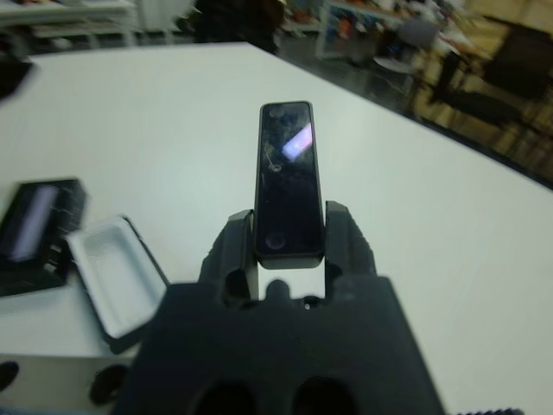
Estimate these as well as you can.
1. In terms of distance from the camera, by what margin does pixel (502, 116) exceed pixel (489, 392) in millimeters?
1637 mm.
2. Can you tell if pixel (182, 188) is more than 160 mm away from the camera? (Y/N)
Y.
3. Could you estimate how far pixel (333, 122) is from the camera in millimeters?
528 mm.
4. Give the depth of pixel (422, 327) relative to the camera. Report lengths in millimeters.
223 mm.
